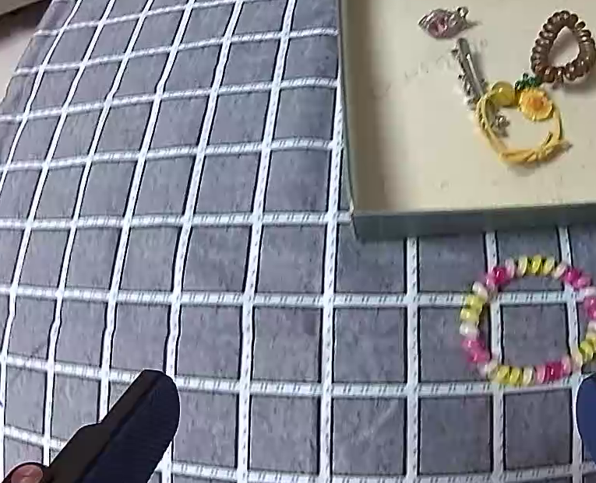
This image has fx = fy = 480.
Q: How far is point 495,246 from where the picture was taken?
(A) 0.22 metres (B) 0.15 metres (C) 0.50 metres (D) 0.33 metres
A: (A) 0.22 metres
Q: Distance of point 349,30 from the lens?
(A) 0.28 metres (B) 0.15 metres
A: (A) 0.28 metres
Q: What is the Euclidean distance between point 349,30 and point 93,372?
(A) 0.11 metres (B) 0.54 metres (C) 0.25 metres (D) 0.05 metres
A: (C) 0.25 metres
